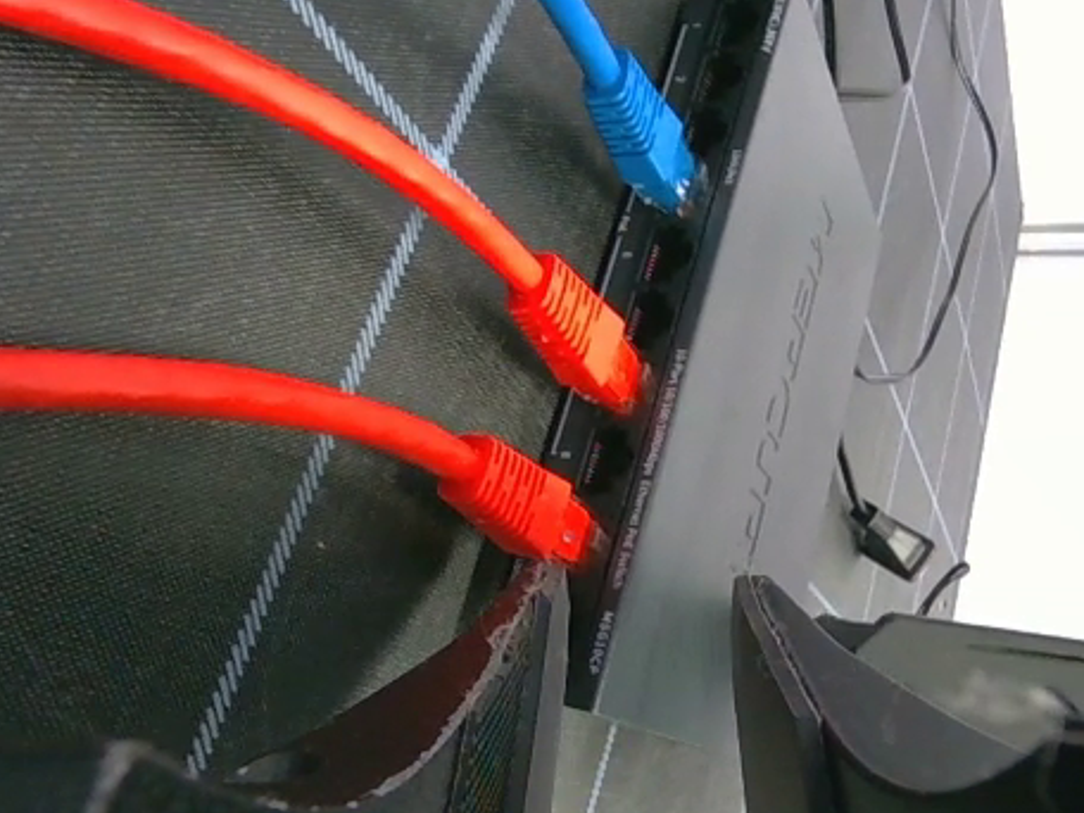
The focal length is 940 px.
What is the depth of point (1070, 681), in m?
0.175
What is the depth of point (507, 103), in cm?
16.0
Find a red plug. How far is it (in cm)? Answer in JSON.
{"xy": [566, 322], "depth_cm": 15.3}
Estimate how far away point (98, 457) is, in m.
0.104
